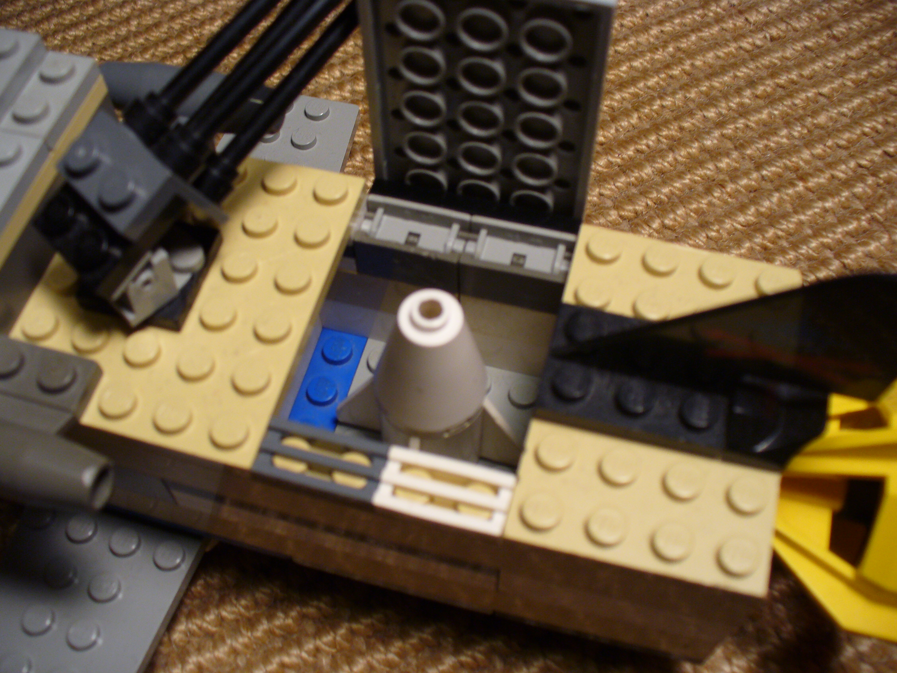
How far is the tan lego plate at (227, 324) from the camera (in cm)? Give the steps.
Endpoints: (251, 158), (131, 439)
Real size ≈ 4.3 cm
Size in pixels = √((251 - 131)² + (439 - 158)²) = 306 px
Focal length ≈ 960 px
Depth = focal length × real size / size in pixels = 960 × 4.3 / 306 = 13.5 cm
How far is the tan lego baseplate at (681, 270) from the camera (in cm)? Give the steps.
Endpoints: (578, 236), (800, 285)
Real size ≈ 3.1 cm
Size in pixels = √((800 - 578)² + (285 - 236)²) = 227 px
Depth = focal length × real size / size in pixels = 960 × 3.1 / 227 = 13.1 cm
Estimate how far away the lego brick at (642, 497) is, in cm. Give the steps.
Endpoints: (517, 478), (772, 536)
Real size ≈ 3.2 cm
Size in pixels = √((772 - 517)² + (536 - 478)²) = 262 px
Depth = focal length × real size / size in pixels = 960 × 3.2 / 262 = 11.7 cm
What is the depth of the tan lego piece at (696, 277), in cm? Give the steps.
Endpoints: (578, 238), (801, 285)
Real size ≈ 3.1 cm
Size in pixels = √((801 - 578)² + (285 - 238)²) = 228 px
Depth = focal length × real size / size in pixels = 960 × 3.1 / 228 = 13.1 cm
